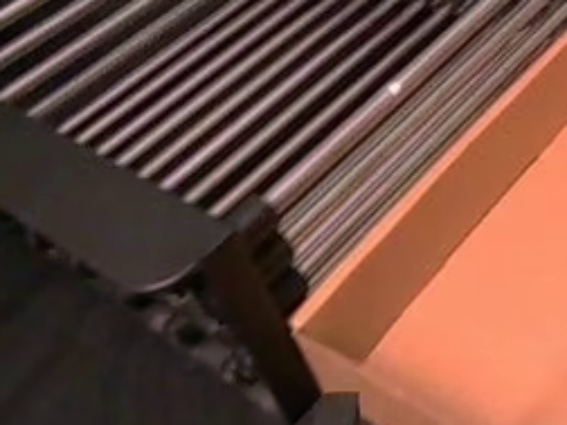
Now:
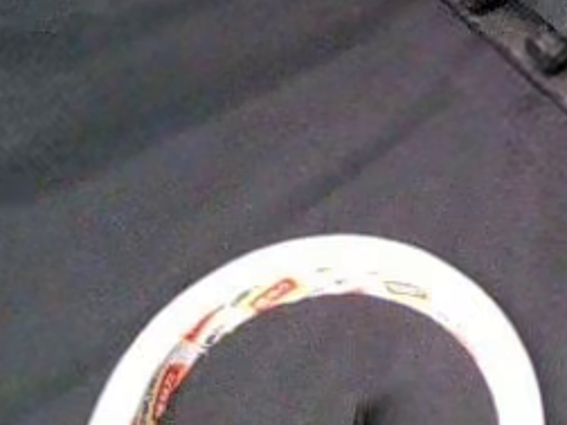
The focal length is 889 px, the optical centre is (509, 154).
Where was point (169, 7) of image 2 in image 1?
out of view
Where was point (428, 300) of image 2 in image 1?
out of view
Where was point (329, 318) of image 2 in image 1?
out of view
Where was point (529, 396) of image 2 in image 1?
out of view
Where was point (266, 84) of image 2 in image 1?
out of view
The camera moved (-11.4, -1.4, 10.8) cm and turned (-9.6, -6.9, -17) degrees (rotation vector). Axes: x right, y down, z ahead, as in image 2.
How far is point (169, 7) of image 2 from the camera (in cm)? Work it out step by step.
Same point in image 1: out of view, so can't triangulate
Depth by eye ≈ 27.3 cm
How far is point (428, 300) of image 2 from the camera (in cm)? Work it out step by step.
Same point in image 1: out of view, so can't triangulate
Depth by eye ≈ 19.9 cm
